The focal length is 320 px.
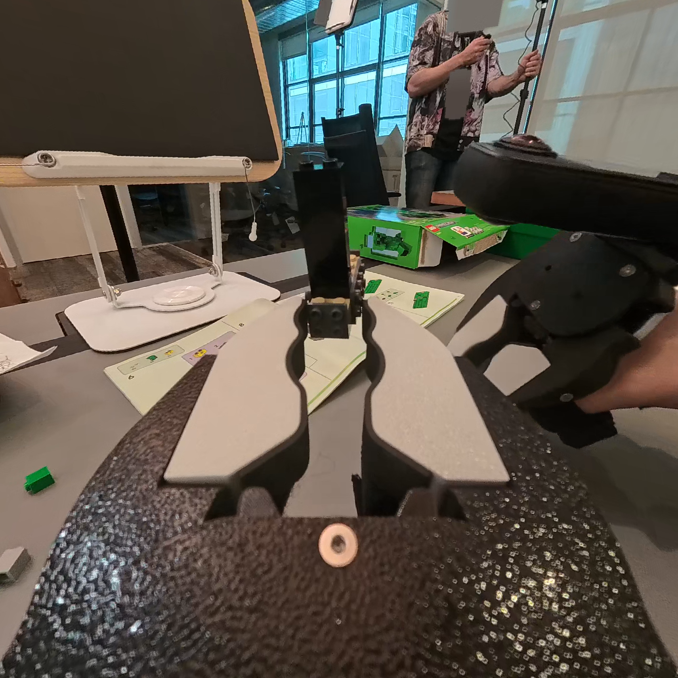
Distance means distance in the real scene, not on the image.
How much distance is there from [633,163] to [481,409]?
445.1 centimetres

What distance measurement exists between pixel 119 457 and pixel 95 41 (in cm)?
40.7

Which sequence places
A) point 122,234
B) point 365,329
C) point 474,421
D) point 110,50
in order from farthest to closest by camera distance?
point 122,234 > point 110,50 > point 365,329 > point 474,421

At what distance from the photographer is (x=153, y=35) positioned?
0.31m

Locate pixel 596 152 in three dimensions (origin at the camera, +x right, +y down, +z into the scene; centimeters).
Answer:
(264.9, -192.2, 321.2)

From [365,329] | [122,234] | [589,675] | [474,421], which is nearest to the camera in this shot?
[589,675]

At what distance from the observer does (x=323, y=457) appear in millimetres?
208

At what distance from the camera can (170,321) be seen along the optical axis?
1.183ft

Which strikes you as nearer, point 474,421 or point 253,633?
point 253,633

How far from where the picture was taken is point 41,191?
268.7 centimetres

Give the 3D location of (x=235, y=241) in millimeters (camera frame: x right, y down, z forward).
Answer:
(-1090, -1048, 3333)

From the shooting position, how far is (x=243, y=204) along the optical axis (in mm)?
3116

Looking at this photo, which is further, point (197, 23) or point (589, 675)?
point (197, 23)

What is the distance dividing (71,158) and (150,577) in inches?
13.87

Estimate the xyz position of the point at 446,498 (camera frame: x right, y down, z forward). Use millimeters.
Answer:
(21, 31, 65)

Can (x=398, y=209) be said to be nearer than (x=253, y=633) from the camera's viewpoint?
No

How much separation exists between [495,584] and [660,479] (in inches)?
9.25

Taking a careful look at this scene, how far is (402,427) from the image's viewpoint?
0.07 m

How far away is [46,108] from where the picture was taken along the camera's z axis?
0.854 ft

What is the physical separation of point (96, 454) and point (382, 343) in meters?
0.21

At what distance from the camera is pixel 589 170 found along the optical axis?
0.384 ft

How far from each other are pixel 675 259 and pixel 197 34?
473mm

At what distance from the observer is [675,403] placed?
0.503 ft
